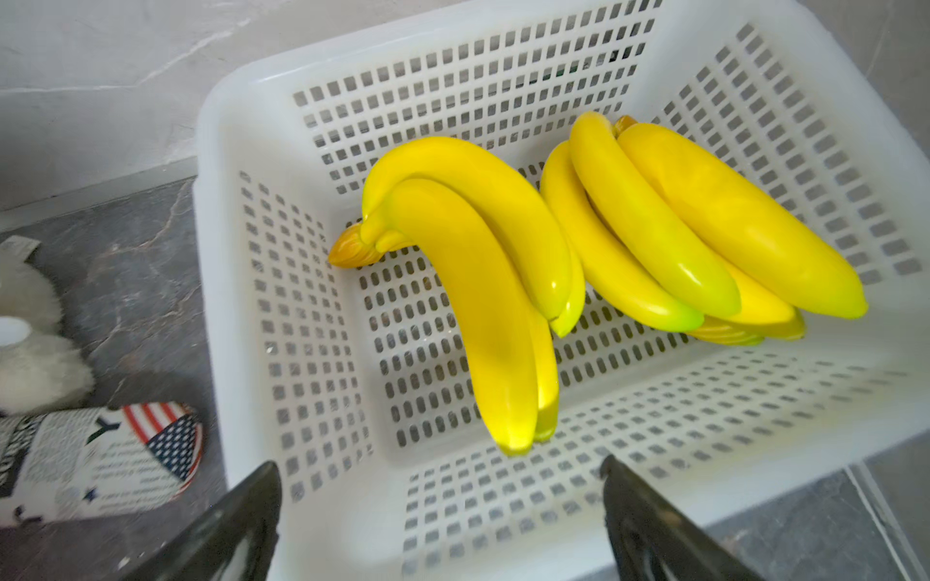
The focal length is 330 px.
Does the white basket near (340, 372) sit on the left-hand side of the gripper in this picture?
yes

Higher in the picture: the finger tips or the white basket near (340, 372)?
The white basket near (340, 372) is higher in the picture.

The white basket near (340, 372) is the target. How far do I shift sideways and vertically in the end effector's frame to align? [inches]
Move the gripper 2.7in left and 1.8in down.

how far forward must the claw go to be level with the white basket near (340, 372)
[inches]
3.9in forward.

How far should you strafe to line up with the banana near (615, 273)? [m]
Looks like 0.097m right.

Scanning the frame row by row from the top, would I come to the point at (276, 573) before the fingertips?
No.

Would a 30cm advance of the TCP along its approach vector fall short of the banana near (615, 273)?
no

